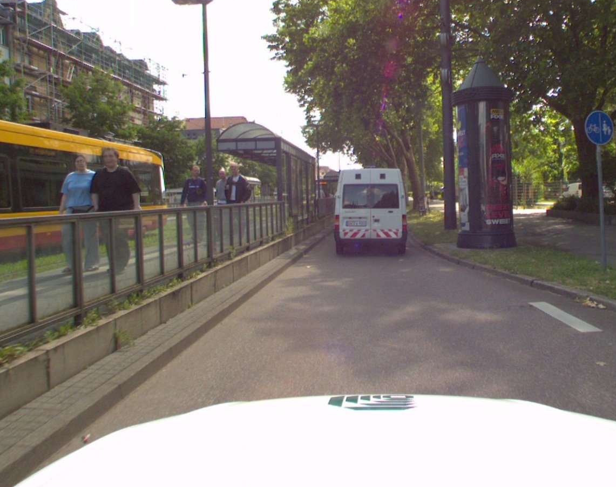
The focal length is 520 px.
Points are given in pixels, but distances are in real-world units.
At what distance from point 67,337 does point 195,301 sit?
2.87 metres

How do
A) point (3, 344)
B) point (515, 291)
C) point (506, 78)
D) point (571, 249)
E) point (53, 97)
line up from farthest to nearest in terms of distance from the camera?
point (53, 97)
point (506, 78)
point (571, 249)
point (515, 291)
point (3, 344)

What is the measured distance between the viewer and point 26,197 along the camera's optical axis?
13.2 meters

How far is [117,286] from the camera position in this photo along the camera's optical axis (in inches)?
216

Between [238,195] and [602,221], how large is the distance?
13704 millimetres

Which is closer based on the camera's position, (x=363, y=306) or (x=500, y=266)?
(x=363, y=306)

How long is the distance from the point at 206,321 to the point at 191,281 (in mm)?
951

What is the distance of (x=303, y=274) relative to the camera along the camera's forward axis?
423 inches

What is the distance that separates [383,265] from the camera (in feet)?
38.4

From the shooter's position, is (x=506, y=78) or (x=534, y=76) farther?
(x=506, y=78)

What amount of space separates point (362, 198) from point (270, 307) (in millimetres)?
8604

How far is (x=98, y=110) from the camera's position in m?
43.2

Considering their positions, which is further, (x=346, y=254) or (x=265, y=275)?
(x=346, y=254)

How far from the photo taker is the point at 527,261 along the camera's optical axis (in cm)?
1033

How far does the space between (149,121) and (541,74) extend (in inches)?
2053

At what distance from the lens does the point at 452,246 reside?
48.8ft

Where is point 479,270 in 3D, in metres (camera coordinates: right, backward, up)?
(3.52, -10.38, -0.54)

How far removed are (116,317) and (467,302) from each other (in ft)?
14.9

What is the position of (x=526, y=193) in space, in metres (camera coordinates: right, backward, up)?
(15.68, -35.59, 3.48)

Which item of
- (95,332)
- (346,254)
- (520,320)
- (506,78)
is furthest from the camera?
(506,78)

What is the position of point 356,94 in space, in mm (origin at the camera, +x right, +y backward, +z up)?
(2329, -23711, 6827)

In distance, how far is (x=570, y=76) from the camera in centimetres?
1609

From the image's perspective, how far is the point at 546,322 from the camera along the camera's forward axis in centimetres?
601
